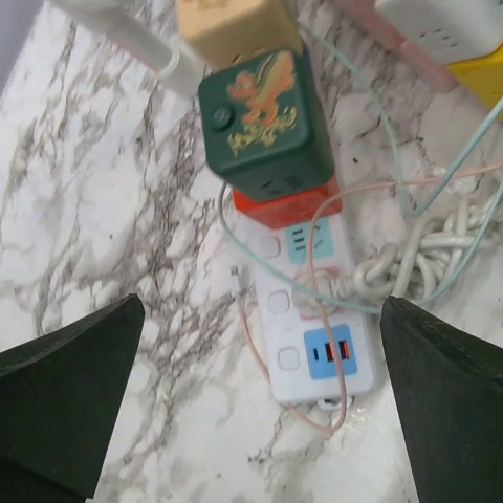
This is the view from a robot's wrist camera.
how far away is the yellow cube socket at x=227, y=31 from the camera in this shot
Answer in a sentence.
Answer:
The yellow cube socket at x=227, y=31 appears at a camera distance of 219 millimeters.
Along the gripper's pointing direction, how far is the fingertip plane from the green cube at x=262, y=114? Answer in a sentence.
Answer:
Only counting the approach direction, the green cube at x=262, y=114 is forward of the fingertip plane by 96 millimeters.
If the gripper were to line up with the white power strip at x=453, y=30, would it shift left or right? Answer in a sentence.
Answer:
To center on the white power strip at x=453, y=30, the arm must translate right.
Looking at the image, does the yellow cube socket at x=227, y=31 sit to the right of the end effector?
Answer:
Nope
From the fingertips, how far forward (along the gripper axis) is the white power strip at x=453, y=30? Answer in a sentence.
Answer:
In the gripper's forward direction, the gap from the tips to the white power strip at x=453, y=30 measures 147 millimeters.
